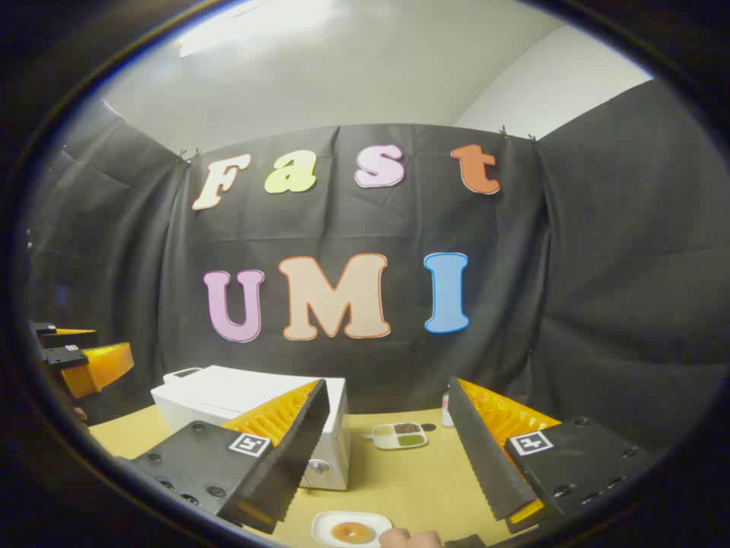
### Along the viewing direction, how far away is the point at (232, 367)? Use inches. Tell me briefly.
30.5 inches.

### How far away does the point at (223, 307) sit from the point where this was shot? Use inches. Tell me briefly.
Around 31.4 inches.

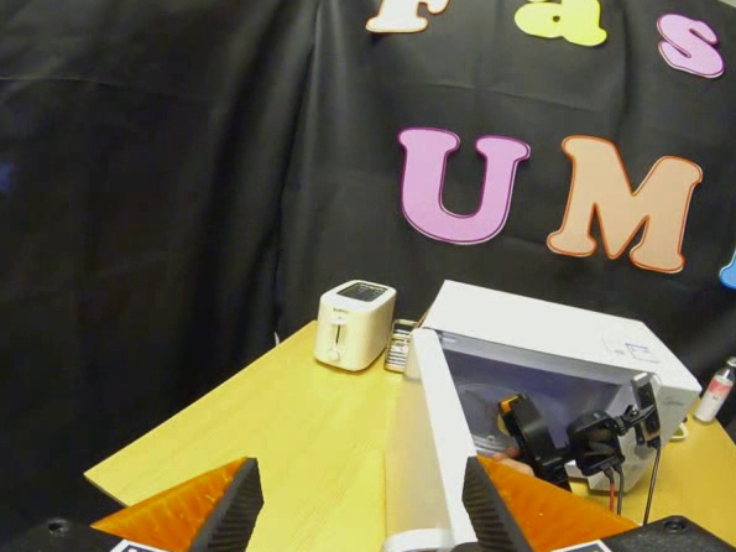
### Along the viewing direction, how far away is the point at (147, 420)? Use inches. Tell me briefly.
27.8 inches.

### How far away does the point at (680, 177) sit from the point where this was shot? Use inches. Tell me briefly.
Around 26.6 inches.

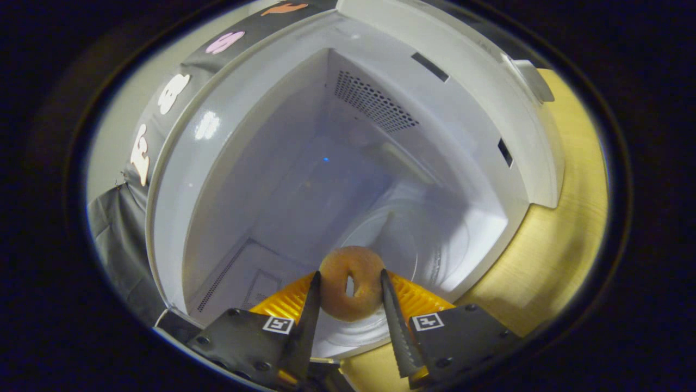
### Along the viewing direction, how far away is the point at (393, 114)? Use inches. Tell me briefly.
3.6 inches.

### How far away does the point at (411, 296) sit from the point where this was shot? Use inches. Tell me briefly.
Around 3.7 inches.

